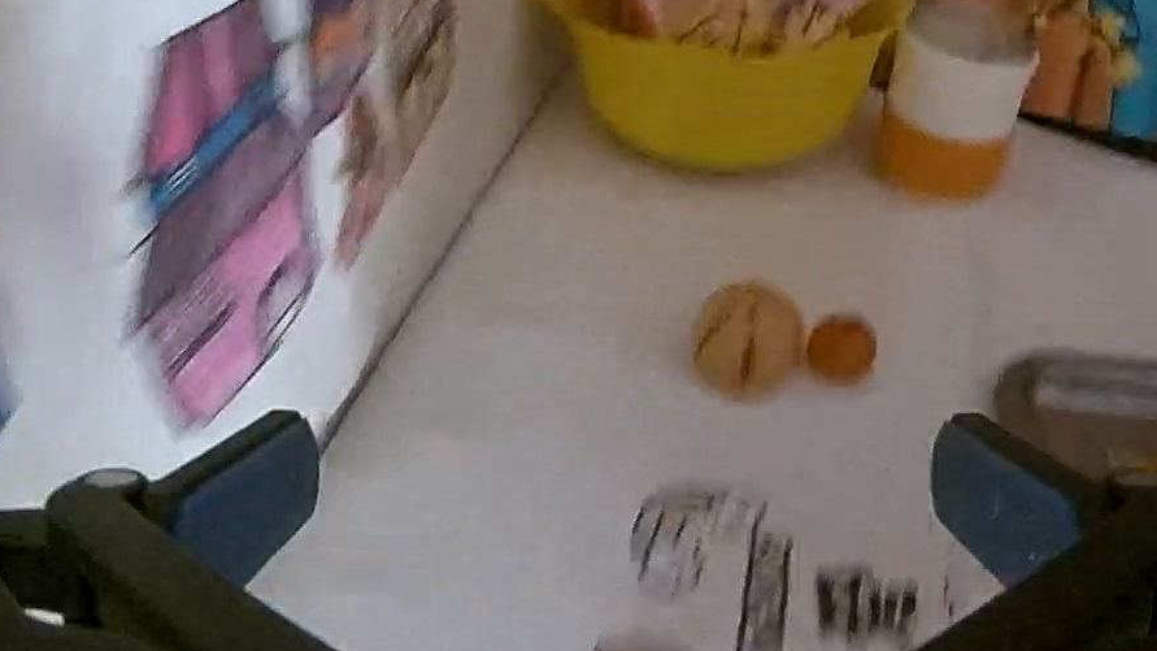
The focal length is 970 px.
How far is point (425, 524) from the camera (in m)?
0.313
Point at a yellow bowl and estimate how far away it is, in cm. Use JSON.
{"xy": [699, 109], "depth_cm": 48.9}
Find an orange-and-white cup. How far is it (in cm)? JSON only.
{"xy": [966, 56], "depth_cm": 48.8}
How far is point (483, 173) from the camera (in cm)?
48.7
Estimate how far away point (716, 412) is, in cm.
37.7
